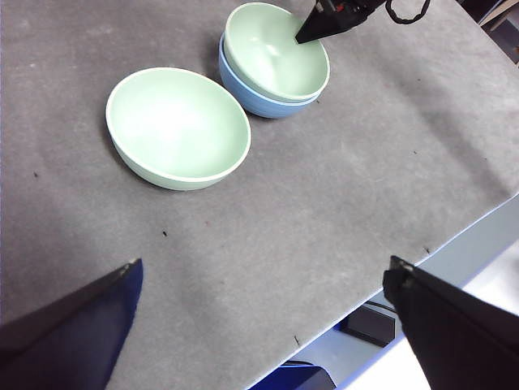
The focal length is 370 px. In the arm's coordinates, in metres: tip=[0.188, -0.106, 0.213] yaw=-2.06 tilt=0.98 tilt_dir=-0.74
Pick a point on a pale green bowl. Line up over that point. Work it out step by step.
Pale green bowl: at (179, 129)
Where the gripper would land: (179, 363)
Offset right in the image ≈ -0.030 m
Offset up in the image ≈ 0.233 m
Image right, in the arm's axes = (cos(yaw), sin(yaw)) = (cos(-2.06), sin(-2.06)) = (-0.470, -0.883)
Image up, in the arm's axes = (-sin(yaw), cos(yaw)) = (0.883, -0.470)
Move = offset right * image right + offset up * image up = -0.030 * (-0.470, -0.883) + 0.233 * (0.883, -0.470) = (0.220, -0.083) m
New position = tip + move = (0.188, -0.106) + (0.220, -0.083) = (0.408, -0.189) m
Length of the move = sqrt(0.220^2 + (-0.083)^2) = 0.235 m
Already lined up (within 0.02 m)? 0.235 >= 0.02, so no
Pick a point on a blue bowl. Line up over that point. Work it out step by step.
Blue bowl: at (256, 103)
Where the gripper would land: (179, 363)
Offset right in the image ≈ 0.051 m
Offset up in the image ≈ 0.275 m
Image right, in the arm's axes = (cos(yaw), sin(yaw)) = (cos(-2.06), sin(-2.06)) = (-0.470, -0.883)
Image up, in the arm's axes = (-sin(yaw), cos(yaw)) = (0.883, -0.470)
Move = offset right * image right + offset up * image up = 0.051 * (-0.470, -0.883) + 0.275 * (0.883, -0.470) = (0.219, -0.174) m
New position = tip + move = (0.188, -0.106) + (0.219, -0.174) = (0.407, -0.280) m
Length of the move = sqrt(0.219^2 + (-0.174)^2) = 0.280 m
Already lined up (within 0.02 m)? 0.280 >= 0.02, so no
